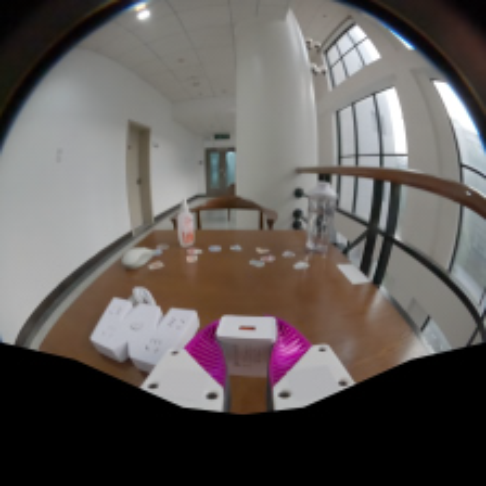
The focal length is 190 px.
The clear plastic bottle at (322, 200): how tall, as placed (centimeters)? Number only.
19.9

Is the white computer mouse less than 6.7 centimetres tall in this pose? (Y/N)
Y

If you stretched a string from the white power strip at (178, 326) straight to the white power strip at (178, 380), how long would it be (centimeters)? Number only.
18.6

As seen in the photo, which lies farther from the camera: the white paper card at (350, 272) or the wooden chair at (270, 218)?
wooden chair

